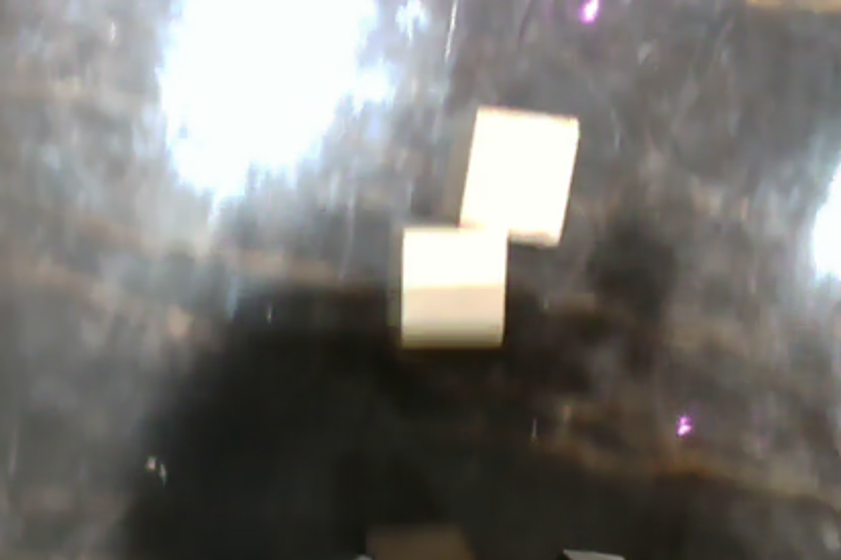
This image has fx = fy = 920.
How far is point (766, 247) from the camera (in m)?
0.295
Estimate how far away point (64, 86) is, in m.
0.275
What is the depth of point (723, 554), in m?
0.315
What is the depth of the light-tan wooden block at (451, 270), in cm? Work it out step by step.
True size ≈ 3.4 cm
Endpoints: (448, 347), (454, 229)
Size in the image = √((454 - 448)² + (347 - 229)²) = 118 px
Depth = focal length × true size / size in the image = 920 × 3.4 / 118 = 26.5 cm
